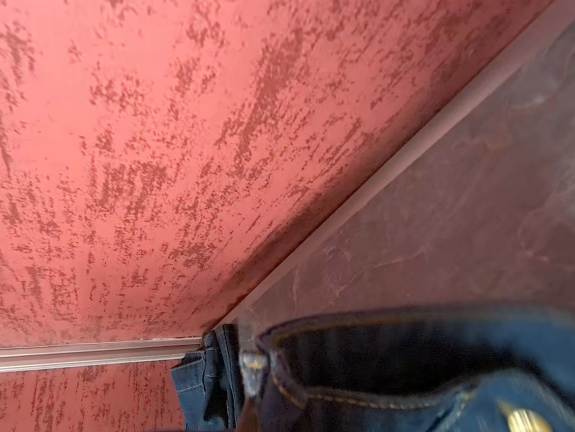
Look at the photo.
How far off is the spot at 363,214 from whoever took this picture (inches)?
12.2

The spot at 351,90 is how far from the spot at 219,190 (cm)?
13.6

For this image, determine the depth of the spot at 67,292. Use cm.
42.0

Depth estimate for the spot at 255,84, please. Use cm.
21.2

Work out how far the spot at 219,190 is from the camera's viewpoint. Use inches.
11.7

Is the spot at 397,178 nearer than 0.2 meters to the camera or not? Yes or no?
no

